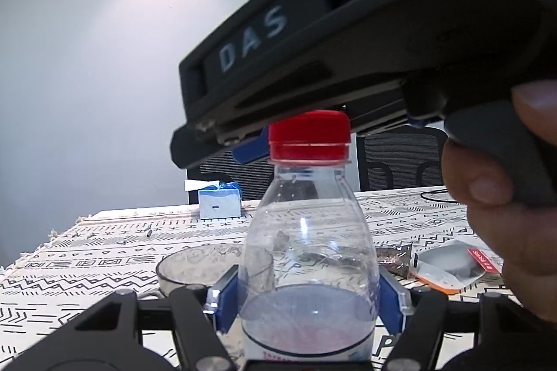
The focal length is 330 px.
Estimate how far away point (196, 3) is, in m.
1.820
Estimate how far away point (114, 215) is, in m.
0.871
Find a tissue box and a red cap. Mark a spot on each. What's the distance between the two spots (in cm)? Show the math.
Tissue box: pixel (220, 200), depth ≈ 80.9 cm
Red cap: pixel (317, 135), depth ≈ 12.3 cm
Offset across the image ≈ 22.8 cm
Depth offset = 80.9 - 12.3 = 68.6 cm
Distance = sqrt(offset across the image^2 + depth offset^2) = sqrt(22.8^2 + 68.6^2) = 72.3 cm
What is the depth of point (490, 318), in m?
0.078
